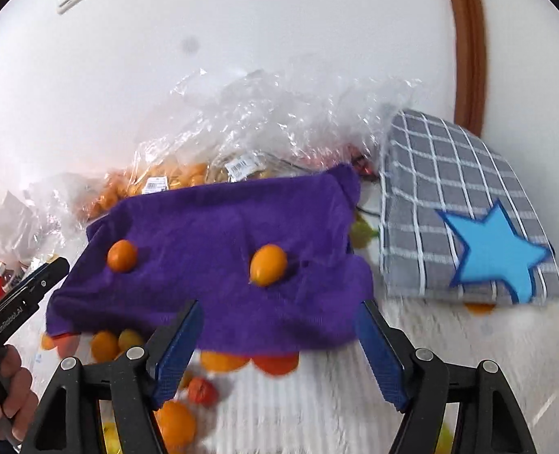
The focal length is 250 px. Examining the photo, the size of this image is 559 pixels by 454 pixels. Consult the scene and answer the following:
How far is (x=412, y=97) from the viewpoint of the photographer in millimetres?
312

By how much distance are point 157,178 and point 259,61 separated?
281 mm

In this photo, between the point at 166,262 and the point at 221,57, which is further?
the point at 221,57

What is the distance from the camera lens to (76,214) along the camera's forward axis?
34.4 cm

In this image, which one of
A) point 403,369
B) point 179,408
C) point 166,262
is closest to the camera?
point 403,369

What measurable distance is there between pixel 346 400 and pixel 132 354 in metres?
0.15

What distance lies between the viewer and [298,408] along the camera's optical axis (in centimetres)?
14.5

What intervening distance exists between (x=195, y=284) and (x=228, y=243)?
65 millimetres

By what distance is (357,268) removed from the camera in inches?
7.71

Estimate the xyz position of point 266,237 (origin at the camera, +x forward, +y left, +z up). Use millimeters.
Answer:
(284, 15, -12)

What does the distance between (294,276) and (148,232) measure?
0.23 metres

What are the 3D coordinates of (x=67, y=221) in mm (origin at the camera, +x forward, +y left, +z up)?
(335, 387, 16)

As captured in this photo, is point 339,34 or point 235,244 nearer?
point 235,244

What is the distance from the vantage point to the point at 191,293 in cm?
23.5

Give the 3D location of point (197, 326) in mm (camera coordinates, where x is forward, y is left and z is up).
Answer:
(96, 35, -42)

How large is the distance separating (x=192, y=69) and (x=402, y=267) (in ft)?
1.52

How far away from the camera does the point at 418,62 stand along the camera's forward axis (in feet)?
1.24

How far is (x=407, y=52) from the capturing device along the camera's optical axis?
1.202ft

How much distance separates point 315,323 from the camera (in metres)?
0.16

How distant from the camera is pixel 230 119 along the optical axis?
39.4cm

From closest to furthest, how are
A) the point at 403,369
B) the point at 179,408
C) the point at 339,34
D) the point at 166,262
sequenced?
the point at 403,369 < the point at 179,408 < the point at 166,262 < the point at 339,34

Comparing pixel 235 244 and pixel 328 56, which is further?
pixel 328 56

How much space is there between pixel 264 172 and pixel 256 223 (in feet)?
0.31
